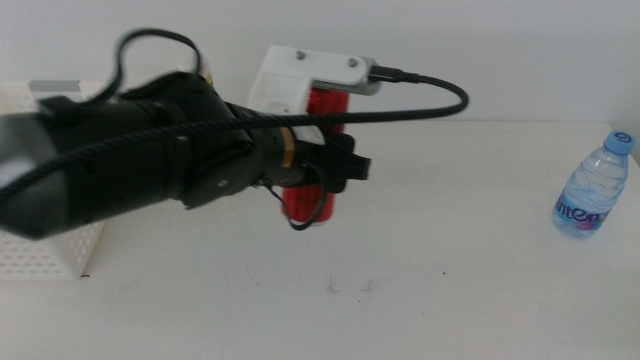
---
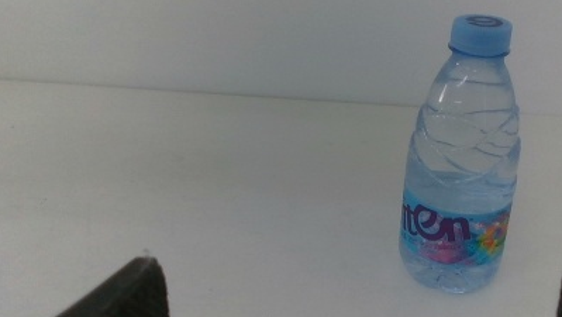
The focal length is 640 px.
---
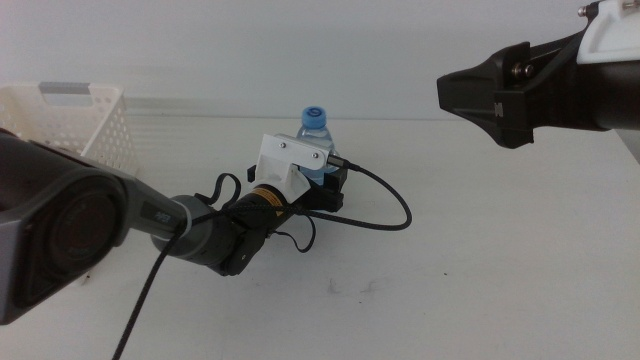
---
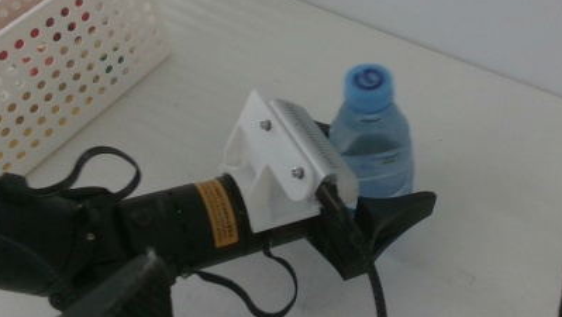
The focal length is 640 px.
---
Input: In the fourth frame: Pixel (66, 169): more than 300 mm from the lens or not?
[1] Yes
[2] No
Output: 1
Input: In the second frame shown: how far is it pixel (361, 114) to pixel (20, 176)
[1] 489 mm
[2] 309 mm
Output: 2
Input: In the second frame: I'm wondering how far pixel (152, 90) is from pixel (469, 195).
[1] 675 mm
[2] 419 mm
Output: 2
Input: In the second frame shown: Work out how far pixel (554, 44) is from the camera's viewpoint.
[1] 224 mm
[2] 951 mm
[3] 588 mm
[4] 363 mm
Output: 3
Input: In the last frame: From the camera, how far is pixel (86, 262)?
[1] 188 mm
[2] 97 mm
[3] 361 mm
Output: 3
